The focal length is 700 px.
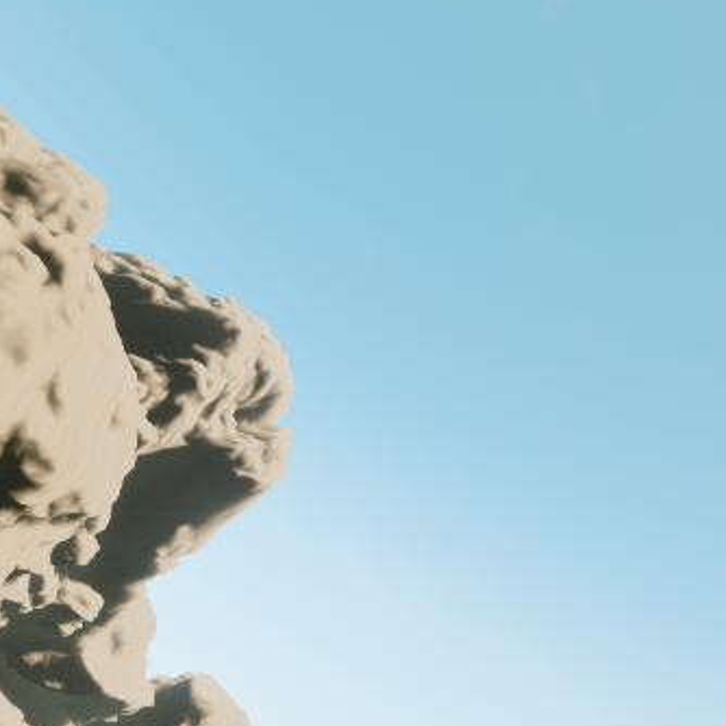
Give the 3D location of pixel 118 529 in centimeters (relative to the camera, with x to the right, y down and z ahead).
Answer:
(-2236, 1502, 6026)

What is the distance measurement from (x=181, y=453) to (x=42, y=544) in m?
26.3

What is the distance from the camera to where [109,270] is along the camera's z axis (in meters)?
52.5

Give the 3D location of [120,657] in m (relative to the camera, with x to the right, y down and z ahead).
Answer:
(-25.50, 30.60, 69.43)

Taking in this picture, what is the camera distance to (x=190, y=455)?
5929 cm

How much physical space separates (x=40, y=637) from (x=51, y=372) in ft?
151

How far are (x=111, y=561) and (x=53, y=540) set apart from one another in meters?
31.7

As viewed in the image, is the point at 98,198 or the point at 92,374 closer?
the point at 92,374

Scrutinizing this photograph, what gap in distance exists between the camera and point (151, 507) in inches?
2374

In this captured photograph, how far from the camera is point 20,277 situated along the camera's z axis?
99.4ft

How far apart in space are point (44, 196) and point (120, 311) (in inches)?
550

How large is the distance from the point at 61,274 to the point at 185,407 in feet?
69.7

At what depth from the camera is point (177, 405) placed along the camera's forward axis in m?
52.6

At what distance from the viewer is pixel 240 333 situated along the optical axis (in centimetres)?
5762

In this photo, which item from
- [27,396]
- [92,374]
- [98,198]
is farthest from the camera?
[98,198]

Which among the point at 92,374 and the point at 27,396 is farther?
the point at 92,374

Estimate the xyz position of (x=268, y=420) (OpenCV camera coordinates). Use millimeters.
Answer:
(-10103, 5851, 70259)

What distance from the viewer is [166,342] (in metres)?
53.2

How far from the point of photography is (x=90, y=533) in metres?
43.8

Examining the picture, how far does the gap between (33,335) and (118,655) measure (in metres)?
52.8

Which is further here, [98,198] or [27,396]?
[98,198]

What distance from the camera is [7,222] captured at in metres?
33.6

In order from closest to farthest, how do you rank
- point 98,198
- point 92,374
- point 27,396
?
point 27,396 → point 92,374 → point 98,198
